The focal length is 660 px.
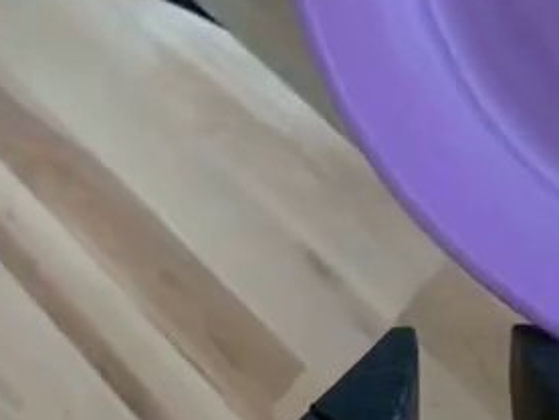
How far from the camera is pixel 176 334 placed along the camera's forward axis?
0.34 meters

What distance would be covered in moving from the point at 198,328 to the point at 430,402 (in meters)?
0.12

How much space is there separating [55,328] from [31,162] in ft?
0.30

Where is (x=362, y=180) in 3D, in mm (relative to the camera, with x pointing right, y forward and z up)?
(38, 297, 13)

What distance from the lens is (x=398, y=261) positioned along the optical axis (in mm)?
286

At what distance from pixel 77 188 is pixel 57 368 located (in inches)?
3.89

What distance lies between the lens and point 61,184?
38.4 cm

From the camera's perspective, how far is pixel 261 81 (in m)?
0.33

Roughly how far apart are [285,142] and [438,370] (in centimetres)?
12.8

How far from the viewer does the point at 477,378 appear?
0.874 ft

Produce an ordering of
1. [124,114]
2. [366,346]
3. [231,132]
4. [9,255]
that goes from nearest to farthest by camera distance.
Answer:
[366,346] < [231,132] < [124,114] < [9,255]

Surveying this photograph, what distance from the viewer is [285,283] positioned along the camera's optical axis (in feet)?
1.03

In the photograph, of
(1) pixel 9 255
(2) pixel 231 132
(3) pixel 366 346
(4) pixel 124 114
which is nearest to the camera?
(3) pixel 366 346

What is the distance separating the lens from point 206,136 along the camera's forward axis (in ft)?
1.11

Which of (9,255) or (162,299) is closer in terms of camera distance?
(162,299)

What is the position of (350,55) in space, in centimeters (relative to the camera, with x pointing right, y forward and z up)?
(1.3, 11.5, 2.7)

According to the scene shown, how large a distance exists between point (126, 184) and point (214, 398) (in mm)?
120

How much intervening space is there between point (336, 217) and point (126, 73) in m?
0.14

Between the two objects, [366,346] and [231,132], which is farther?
[231,132]

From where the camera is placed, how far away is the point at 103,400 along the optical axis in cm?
36.4

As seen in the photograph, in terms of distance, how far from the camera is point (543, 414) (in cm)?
7.9

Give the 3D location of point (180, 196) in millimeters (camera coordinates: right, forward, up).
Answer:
(-48, 345, 6)
